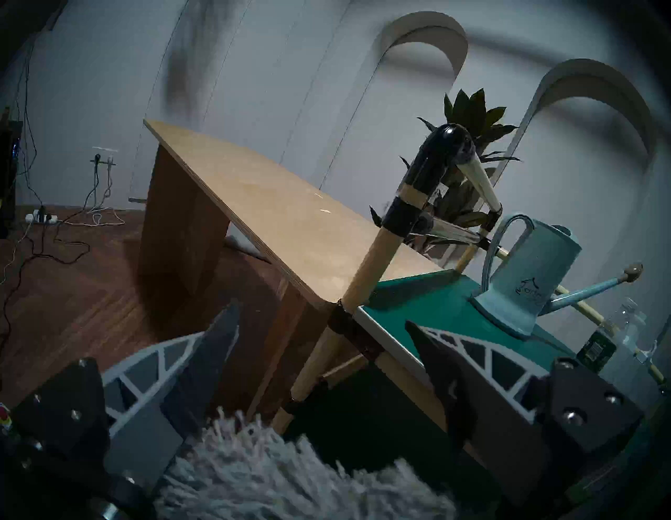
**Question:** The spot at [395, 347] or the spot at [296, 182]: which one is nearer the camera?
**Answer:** Depth-wise, of the spot at [395, 347] and the spot at [296, 182], the nearer is the spot at [395, 347].

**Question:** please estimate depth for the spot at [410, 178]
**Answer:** The photo places the spot at [410, 178] at a depth of 24.5 cm.

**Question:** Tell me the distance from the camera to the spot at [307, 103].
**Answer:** Measured from the camera, the spot at [307, 103] is 219.8 cm away.

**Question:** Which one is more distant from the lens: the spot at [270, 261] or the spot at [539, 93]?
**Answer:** Of the spot at [270, 261] and the spot at [539, 93], the camera is farther from the spot at [539, 93].

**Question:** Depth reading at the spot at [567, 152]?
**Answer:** The spot at [567, 152] has a depth from the camera of 122.7 cm.

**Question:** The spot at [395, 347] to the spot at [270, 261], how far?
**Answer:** As the crow flies, the spot at [395, 347] to the spot at [270, 261] is 21.7 cm.

